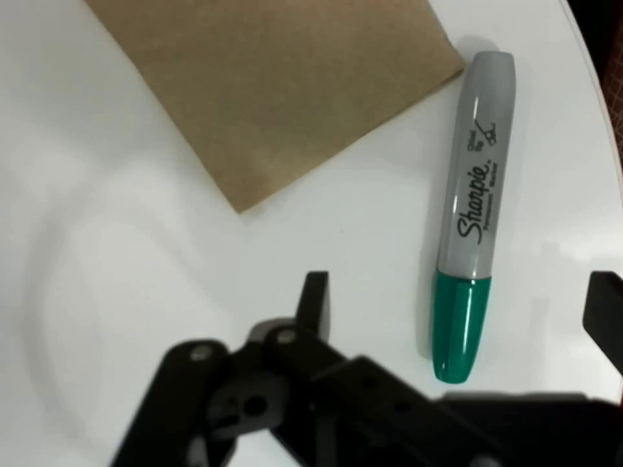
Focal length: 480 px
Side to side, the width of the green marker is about 2.2 cm.
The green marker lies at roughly 19.2 cm from the camera.
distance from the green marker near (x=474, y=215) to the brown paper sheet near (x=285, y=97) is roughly 8.8 cm
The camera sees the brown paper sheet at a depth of 18.8 cm.
